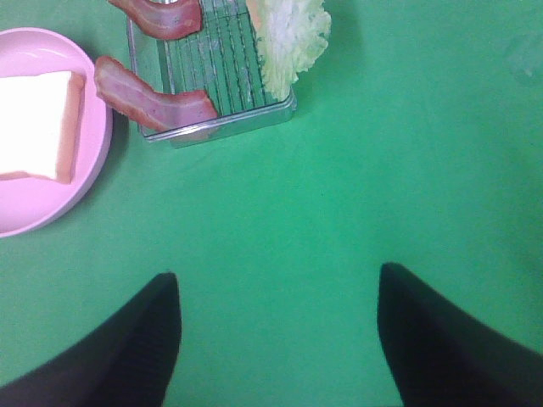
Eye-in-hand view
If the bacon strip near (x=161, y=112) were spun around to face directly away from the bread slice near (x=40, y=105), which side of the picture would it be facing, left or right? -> Right
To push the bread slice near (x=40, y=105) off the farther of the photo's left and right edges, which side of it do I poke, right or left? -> Left
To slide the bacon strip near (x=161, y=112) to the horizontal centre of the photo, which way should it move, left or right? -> Right
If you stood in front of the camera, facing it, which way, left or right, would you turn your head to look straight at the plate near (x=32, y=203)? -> Right
